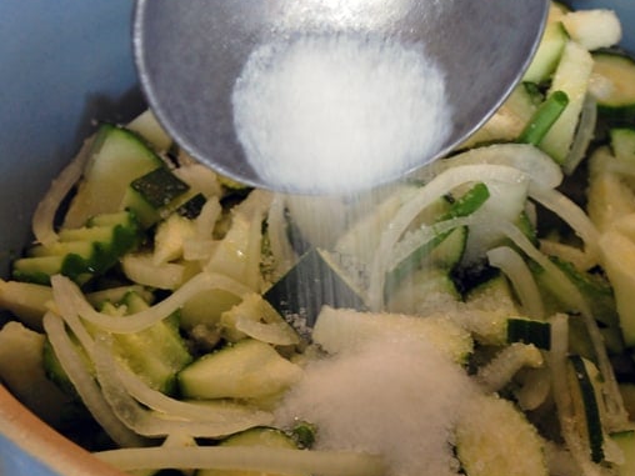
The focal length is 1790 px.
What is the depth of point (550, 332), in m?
0.483
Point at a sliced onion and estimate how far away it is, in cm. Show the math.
Position in the image: (251, 461)
Opposite edges: (96, 454), (384, 466)
Apparent size = √((384 - 96)² + (466 - 454)²) = 288 px
Actual size ≈ 7.0 cm
Distance = focal length · actual size / apparent size = 1790 · 7.0 / 288 = 43.5 cm
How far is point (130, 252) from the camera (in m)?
0.507
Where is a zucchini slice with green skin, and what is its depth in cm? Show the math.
Position in the image: (81, 250)
Opposite edges: (13, 276), (139, 226)
Apparent size = √((139 - 13)² + (276 - 226)²) = 136 px
Actual size ≈ 3.8 cm
Distance = focal length · actual size / apparent size = 1790 · 3.8 / 136 = 50.0 cm
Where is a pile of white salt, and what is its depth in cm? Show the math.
Position in the image: (338, 113)
Opposite edges: (233, 113), (448, 108)
Apparent size = √((448 - 233)² + (113 - 108)²) = 215 px
Actual size ≈ 5.7 cm
Distance = focal length · actual size / apparent size = 1790 · 5.7 / 215 = 47.5 cm
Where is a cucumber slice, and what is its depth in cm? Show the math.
Position in the image: (386, 327)
Opposite edges: (314, 326), (470, 337)
Apparent size = √((470 - 314)² + (337 - 326)²) = 156 px
Actual size ≈ 4.2 cm
Distance = focal length · actual size / apparent size = 1790 · 4.2 / 156 = 48.2 cm
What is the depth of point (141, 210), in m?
0.513
